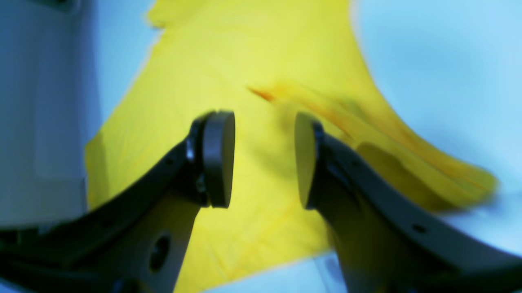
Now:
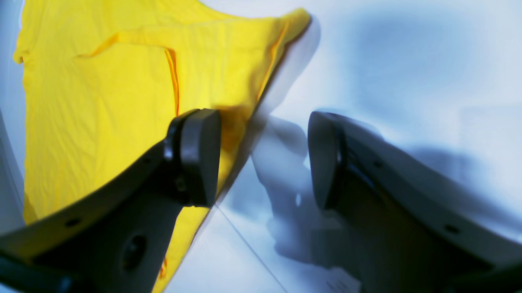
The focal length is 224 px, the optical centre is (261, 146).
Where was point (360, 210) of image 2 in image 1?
on the gripper
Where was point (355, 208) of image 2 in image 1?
on the gripper
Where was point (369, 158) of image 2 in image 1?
on the gripper
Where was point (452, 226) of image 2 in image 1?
on the gripper
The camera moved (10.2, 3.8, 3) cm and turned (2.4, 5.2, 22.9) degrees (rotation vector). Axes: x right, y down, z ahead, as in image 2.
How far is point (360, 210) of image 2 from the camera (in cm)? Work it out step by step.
Same point in image 1: it moves with the camera, so can't triangulate
Estimated depth ≈ 7.4 cm
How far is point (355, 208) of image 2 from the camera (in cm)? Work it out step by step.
Same point in image 1: it moves with the camera, so can't triangulate
Estimated depth ≈ 7.7 cm
